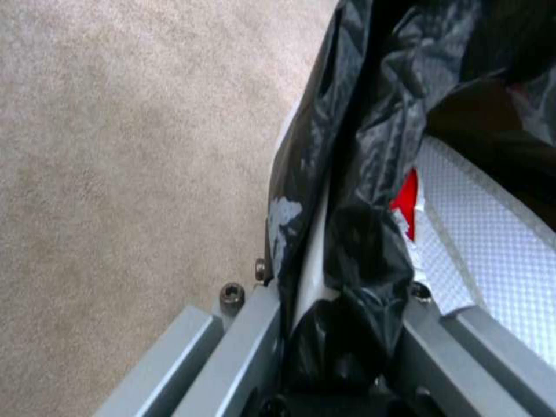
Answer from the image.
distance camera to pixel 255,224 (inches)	21.3
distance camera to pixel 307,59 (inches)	35.1
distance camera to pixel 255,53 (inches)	29.0
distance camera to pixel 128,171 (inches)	17.0
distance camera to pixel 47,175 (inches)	14.5
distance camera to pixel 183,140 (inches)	20.2
